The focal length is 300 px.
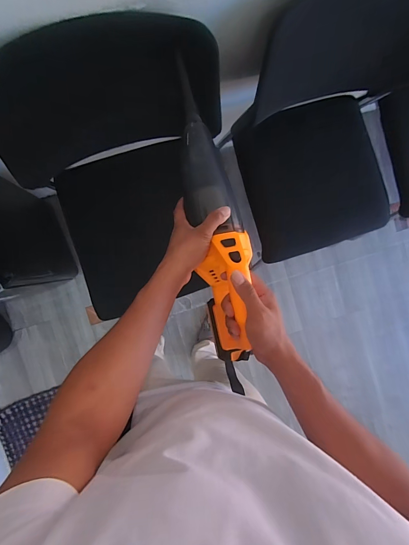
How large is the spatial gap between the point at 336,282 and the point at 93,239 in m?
1.148

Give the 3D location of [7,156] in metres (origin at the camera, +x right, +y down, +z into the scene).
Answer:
(-0.383, -0.226, 0.575)

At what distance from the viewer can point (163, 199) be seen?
0.785 metres

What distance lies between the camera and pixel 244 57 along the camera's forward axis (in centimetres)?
77.9

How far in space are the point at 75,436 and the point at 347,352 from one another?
1458 millimetres

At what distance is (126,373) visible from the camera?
35.4 centimetres

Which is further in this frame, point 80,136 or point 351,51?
point 351,51

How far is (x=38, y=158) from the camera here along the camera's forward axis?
24.61 inches

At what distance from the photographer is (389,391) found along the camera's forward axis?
150.0 cm

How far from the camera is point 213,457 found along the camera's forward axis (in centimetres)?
26.3

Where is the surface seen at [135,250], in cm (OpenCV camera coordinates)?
(-18.9, -6.0, 81.0)

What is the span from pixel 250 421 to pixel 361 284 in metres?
1.359

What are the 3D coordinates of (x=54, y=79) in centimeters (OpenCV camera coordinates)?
(-29.2, -37.6, 57.9)

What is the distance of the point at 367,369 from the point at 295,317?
0.465 metres

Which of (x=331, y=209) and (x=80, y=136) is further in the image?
(x=331, y=209)

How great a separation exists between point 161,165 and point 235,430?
63.8 centimetres

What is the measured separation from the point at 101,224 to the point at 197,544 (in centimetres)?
72.7

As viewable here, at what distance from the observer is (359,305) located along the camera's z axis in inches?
57.98

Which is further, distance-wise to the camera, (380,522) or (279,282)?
(279,282)

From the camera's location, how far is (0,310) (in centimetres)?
122.8

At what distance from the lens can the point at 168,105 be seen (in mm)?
692

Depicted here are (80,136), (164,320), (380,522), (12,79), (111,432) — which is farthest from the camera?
(80,136)

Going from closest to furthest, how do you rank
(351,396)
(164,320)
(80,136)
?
(164,320)
(80,136)
(351,396)
